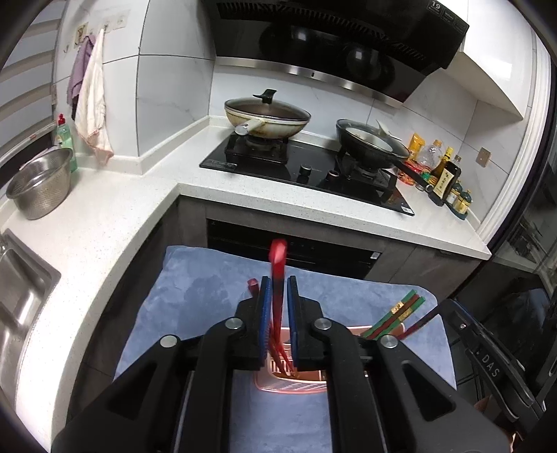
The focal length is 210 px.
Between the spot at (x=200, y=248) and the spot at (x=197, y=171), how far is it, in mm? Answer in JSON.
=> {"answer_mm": 266}
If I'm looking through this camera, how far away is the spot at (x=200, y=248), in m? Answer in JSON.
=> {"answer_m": 0.457}
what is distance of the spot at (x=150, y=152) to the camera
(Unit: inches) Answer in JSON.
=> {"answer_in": 21.4}
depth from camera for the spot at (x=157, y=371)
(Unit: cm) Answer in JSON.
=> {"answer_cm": 5.0}
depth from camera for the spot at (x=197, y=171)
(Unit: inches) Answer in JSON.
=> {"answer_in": 23.5}
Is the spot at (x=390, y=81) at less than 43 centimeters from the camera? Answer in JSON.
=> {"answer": false}
